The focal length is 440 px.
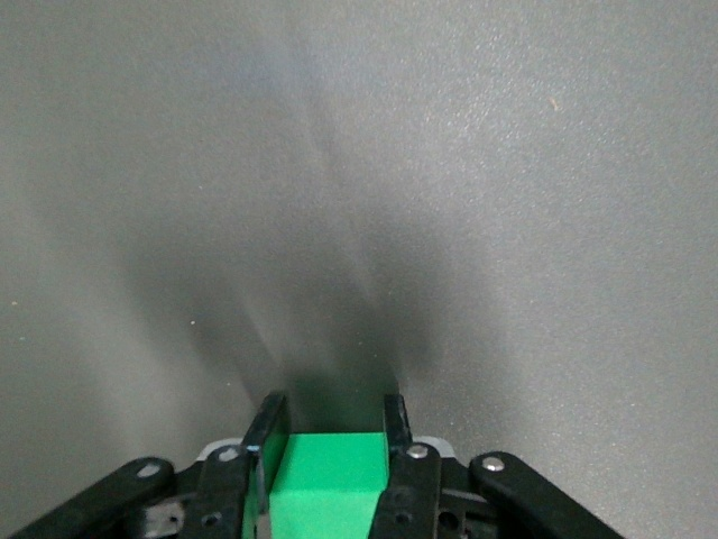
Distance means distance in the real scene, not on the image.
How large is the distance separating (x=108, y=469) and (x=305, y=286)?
0.108 meters

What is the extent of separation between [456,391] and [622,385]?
0.055 metres

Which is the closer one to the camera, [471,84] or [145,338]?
[471,84]

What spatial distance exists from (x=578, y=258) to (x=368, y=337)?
74mm

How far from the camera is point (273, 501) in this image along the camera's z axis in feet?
0.398

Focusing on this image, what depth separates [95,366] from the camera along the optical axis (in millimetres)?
162

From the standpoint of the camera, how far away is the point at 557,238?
14.1 cm

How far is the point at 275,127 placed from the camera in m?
0.144

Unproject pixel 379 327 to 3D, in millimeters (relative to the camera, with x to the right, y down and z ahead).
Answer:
(6, 18, 150)

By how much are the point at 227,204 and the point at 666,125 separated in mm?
143

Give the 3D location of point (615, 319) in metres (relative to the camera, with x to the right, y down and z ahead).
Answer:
(0.083, 0.015, 0.142)

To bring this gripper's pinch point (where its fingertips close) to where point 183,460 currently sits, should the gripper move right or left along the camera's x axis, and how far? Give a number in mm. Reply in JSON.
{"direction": "left", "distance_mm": 58}

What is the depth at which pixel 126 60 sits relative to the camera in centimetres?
14.5

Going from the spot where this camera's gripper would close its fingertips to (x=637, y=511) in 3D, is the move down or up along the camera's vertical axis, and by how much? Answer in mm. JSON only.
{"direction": "down", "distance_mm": 20}

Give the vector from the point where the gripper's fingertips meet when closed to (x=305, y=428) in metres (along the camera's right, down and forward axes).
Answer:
(-0.010, -0.006, -0.006)

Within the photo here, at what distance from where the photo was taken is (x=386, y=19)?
0.136 meters

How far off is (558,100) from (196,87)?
0.117m

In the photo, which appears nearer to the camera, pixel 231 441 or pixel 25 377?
pixel 231 441

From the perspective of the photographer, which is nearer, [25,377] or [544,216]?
[544,216]

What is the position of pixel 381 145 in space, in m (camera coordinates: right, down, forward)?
(0.006, -0.042, 0.142)

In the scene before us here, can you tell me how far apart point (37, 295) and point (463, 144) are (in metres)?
0.162

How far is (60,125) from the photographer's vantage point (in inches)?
5.91

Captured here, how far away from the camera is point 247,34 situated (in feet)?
0.460

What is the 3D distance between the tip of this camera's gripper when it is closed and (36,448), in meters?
0.118

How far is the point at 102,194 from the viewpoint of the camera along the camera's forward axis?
152 millimetres
